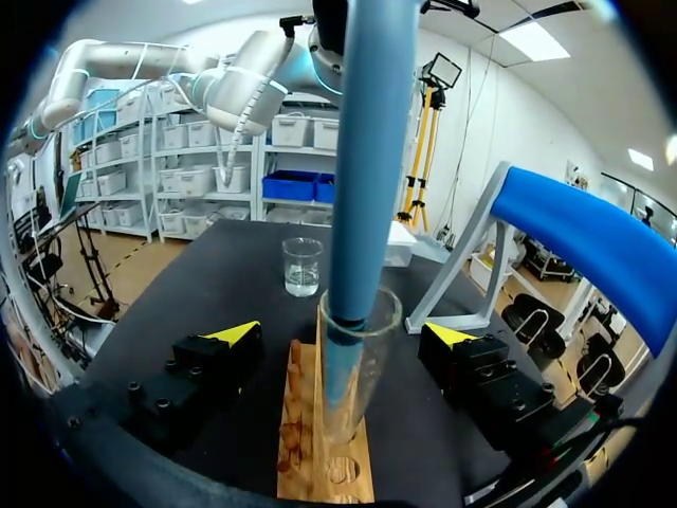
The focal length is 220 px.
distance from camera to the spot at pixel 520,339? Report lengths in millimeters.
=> The camera is 804 mm from the spot at pixel 520,339.
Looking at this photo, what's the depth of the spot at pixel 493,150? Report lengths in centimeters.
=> The camera is 209.0 cm from the spot at pixel 493,150.
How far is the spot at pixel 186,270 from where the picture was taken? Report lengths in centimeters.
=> Approximately 36.9 cm.
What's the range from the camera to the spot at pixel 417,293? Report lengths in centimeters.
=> The spot at pixel 417,293 sits about 40.9 cm away.
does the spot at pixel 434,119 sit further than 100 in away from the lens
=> no
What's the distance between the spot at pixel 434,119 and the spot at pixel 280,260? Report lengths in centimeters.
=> Around 186.7 cm, point to point.
